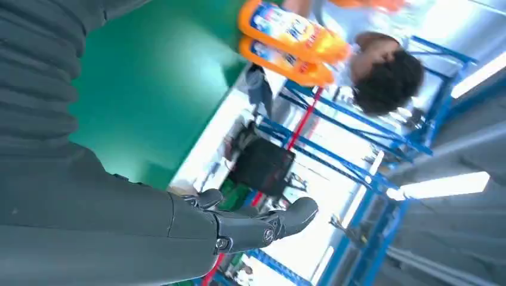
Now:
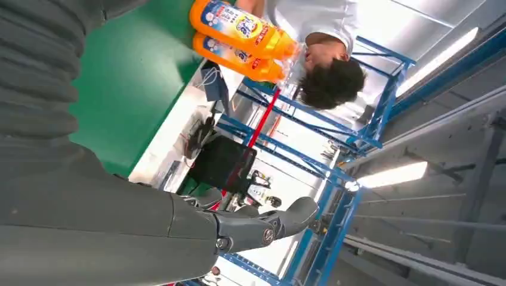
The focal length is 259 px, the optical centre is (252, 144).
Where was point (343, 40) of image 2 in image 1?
[398, 40]
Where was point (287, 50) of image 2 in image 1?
[340, 53]
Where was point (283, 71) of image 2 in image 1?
[332, 75]
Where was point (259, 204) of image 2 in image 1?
hidden
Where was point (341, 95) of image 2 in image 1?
[394, 99]
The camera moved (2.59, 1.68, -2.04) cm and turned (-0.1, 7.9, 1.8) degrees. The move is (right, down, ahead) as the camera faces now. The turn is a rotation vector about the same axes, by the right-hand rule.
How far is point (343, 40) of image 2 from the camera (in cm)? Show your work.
In image 1: (398, 40)
Lens distortion: small
Corrected for the turn = (398, 40) rotated by (0.1, -7.9, -1.8) degrees = (351, 42)
Parallax in x = 351 - 343 = 8 px, too small to triangulate
Depth by eye: about 102.0 cm
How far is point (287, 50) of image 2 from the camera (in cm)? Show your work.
In image 1: (340, 53)
Lens distortion: small
Corrected for the turn = (340, 53) rotated by (0.1, -7.9, -1.8) degrees = (299, 54)
Parallax in x = 299 - 287 = 12 px
Pixels from centre = 299 - 252 = 47 px
Depth = (focal length * move right - pixels from centre * move ahead) / parallax = (259 * 2.59 - 47 * (-2.04)) / 12 = (670.81 - (-95.88)) / 12 = 766.69 / 12 = 63.9 cm
